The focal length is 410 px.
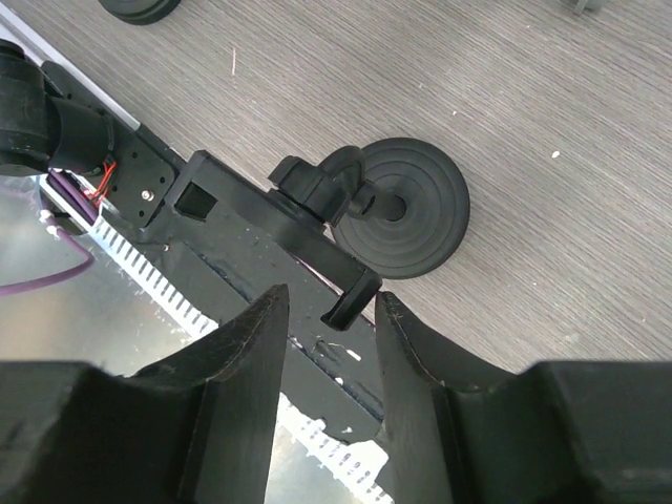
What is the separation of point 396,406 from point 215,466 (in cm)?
4.1

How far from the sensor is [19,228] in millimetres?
448

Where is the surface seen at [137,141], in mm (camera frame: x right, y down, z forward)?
(-191, -105, 389)

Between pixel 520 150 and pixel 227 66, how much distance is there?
0.260 meters

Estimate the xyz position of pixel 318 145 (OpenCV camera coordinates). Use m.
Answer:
(-0.016, -0.090, 0.347)

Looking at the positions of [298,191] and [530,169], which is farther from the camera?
[530,169]

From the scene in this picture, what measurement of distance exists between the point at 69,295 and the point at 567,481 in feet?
1.657

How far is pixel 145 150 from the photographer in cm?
38.6

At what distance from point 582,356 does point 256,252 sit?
10.75 inches

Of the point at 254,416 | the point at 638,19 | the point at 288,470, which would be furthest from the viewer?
the point at 288,470

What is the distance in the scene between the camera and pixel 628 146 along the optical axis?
0.285 metres

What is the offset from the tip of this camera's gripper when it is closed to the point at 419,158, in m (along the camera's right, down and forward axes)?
(0.065, -0.089, 0.162)

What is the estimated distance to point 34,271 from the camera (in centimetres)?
44.7

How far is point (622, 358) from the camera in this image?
29.4cm

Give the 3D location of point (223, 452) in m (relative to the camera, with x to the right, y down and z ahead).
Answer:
(-0.019, 0.034, 0.069)

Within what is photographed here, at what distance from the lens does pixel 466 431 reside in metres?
0.052

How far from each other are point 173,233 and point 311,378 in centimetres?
18.7

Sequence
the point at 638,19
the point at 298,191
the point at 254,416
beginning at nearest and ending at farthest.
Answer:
the point at 254,416 < the point at 298,191 < the point at 638,19

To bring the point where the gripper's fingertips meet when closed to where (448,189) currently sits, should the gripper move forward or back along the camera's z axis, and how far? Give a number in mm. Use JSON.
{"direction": "forward", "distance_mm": 157}

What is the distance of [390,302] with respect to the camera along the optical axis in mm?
125

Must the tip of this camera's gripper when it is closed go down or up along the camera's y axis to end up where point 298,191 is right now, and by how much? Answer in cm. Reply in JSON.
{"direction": "up", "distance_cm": 3.7}

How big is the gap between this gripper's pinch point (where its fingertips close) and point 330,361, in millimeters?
220

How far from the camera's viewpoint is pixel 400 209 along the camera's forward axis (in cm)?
30.4

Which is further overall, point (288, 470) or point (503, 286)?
point (288, 470)

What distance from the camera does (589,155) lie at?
29.2 cm

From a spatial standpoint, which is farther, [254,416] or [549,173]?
[549,173]

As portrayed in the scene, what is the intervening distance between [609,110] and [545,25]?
77mm
